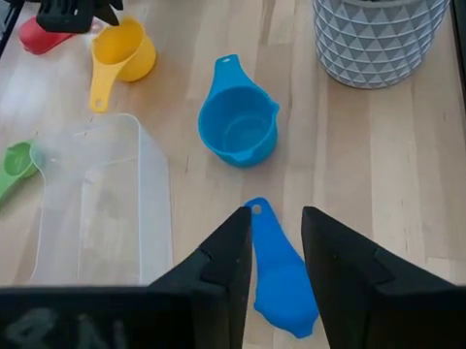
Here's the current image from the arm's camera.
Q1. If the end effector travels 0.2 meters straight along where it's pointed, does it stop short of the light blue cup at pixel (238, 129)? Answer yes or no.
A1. yes

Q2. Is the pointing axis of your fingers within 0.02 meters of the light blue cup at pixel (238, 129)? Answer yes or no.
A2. no

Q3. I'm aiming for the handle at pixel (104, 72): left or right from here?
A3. left

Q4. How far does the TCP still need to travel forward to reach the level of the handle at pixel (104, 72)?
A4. 0.337 meters

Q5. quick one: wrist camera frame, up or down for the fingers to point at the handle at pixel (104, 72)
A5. up

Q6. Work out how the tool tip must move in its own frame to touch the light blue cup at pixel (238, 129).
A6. 0.021 meters left / 0.026 meters down / 0.272 meters forward

